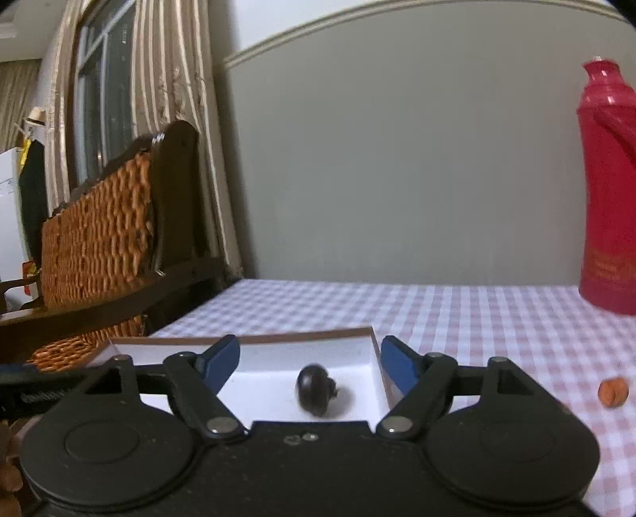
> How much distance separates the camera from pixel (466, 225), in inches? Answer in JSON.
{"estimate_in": 17.4}
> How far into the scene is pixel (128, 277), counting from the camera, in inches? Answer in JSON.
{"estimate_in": 22.4}
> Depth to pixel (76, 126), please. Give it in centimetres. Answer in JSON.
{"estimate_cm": 128.7}
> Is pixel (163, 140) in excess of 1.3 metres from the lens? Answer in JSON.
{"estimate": false}
